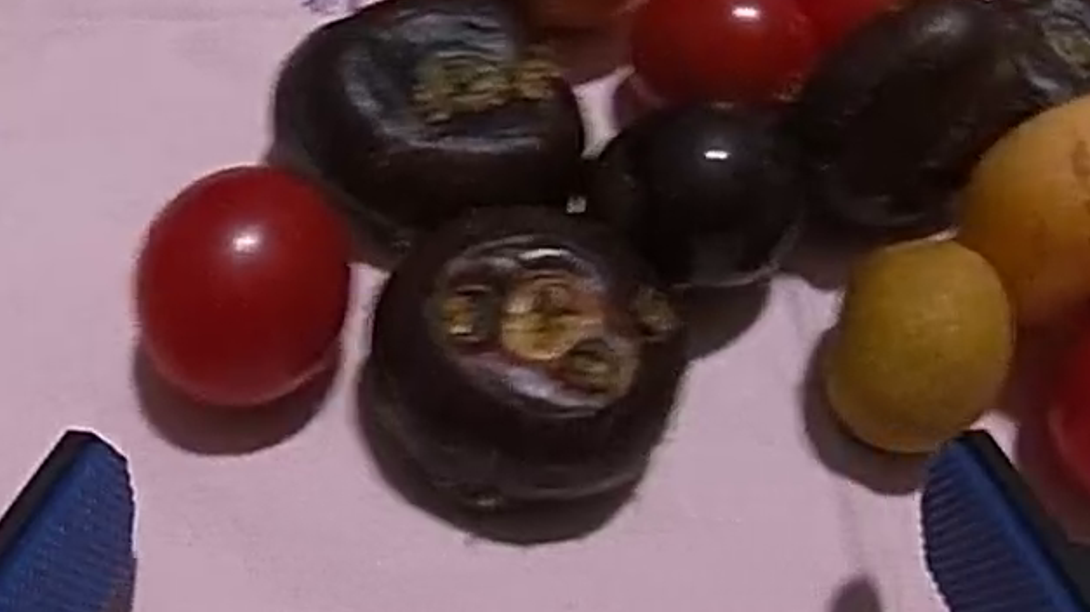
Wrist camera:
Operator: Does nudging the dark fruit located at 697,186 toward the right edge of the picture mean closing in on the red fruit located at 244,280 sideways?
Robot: no
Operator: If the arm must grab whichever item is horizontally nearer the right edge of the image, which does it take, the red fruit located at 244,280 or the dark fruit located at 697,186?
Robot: the dark fruit
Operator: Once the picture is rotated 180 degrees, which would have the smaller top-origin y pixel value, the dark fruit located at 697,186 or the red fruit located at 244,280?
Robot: the red fruit
